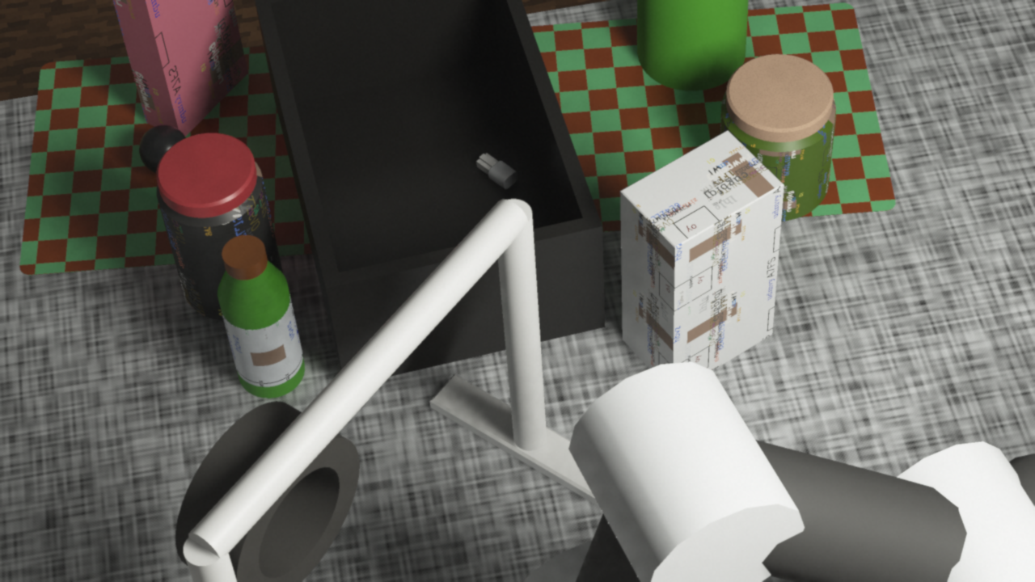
Does the gap between the lens and point x=215, y=344 exceed 3.6 meters? -> No
Determine the distance from the box at x=700, y=256 to point x=215, y=344. Reply in plain English. -> I get 0.39 meters.
Where along the depth axis is the box at x=700, y=256, counting from the camera? Reply in plain English. -> 1.47 meters.
How much farther from the viewer is point x=226, y=61 than the bottle at x=259, y=320? Reply in plain English. -> About 0.24 meters.
Compared with point x=254, y=40, is the jar at x=211, y=211 closer to the camera? -> Yes
